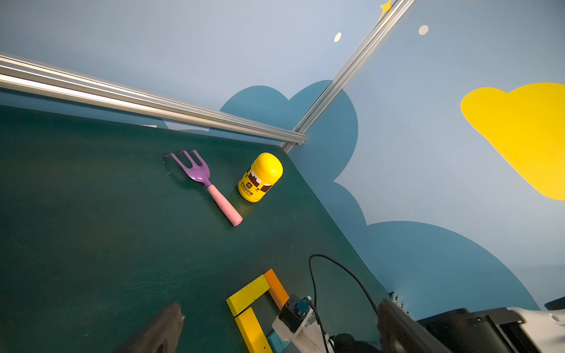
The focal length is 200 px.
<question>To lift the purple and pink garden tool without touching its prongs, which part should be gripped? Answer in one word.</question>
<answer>Handle</answer>
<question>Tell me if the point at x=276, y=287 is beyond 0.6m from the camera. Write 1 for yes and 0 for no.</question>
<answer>0</answer>
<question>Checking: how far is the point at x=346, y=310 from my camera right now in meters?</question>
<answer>0.501</answer>
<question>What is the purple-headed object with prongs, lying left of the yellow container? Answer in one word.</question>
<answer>Fork</answer>
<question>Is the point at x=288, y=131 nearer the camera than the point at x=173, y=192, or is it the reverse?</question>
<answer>point at x=173, y=192</answer>
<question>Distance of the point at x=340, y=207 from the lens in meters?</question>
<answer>0.767</answer>
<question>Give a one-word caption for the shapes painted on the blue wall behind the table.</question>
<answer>Clouds</answer>
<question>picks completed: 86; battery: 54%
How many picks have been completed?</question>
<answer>86 picks</answer>
